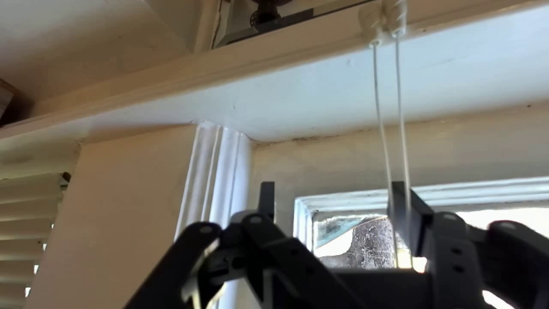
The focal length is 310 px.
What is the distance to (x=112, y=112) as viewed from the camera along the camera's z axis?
23.6 centimetres

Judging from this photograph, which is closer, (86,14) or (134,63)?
(86,14)

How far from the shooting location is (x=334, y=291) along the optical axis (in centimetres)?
7.7

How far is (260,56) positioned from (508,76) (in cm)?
14.0

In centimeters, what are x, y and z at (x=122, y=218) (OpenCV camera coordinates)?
(-11.4, 4.5, 23.2)

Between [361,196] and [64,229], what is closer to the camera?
[361,196]

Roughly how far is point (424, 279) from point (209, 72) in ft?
0.557

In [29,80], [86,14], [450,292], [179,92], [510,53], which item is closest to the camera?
[450,292]

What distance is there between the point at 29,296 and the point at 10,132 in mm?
148

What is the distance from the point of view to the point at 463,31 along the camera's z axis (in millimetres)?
150

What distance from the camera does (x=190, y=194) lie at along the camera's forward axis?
0.216m

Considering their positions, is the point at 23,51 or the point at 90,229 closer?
the point at 90,229

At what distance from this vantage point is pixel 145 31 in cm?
25.1

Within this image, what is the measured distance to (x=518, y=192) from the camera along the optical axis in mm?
191

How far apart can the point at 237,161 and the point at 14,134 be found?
0.214 meters

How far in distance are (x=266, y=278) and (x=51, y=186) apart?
11.66 inches

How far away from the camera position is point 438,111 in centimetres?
20.6

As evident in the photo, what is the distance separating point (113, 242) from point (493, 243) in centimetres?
22.8

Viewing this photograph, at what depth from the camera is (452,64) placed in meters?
0.168

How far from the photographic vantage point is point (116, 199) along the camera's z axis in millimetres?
242

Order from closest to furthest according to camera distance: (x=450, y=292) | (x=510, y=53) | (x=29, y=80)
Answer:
(x=450, y=292) < (x=510, y=53) < (x=29, y=80)

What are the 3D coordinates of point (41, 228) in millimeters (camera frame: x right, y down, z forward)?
(-216, 66, 289)

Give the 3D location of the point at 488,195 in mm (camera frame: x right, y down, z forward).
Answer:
(132, 24, 197)
